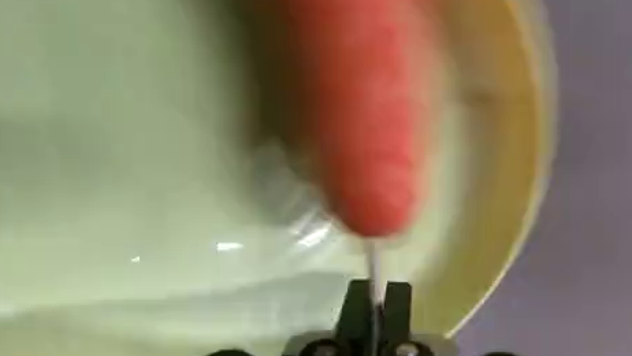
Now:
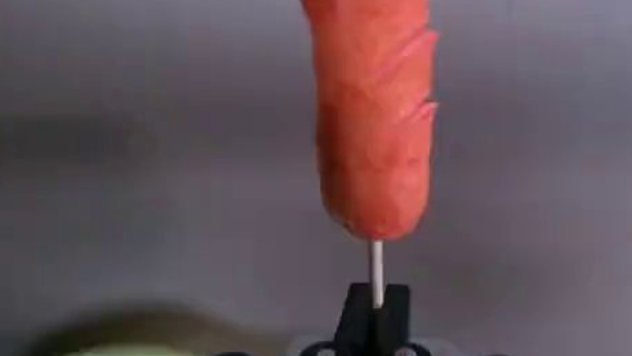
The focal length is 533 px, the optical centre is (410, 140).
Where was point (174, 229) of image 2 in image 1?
out of view
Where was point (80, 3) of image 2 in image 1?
out of view
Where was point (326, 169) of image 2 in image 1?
moved
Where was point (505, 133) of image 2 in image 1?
out of view
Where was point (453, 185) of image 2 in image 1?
out of view
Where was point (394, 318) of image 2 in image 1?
on the gripper
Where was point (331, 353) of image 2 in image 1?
on the gripper
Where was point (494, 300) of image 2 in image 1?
out of view
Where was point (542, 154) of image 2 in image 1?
out of view
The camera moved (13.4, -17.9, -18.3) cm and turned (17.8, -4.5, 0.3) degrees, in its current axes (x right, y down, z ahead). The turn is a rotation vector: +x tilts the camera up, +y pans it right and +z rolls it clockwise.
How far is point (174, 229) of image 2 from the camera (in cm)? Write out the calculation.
Same point in image 1: out of view, so can't triangulate
Depth ≈ 30.3 cm
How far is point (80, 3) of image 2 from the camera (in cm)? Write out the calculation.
Same point in image 1: out of view, so can't triangulate
Depth ≈ 28.0 cm
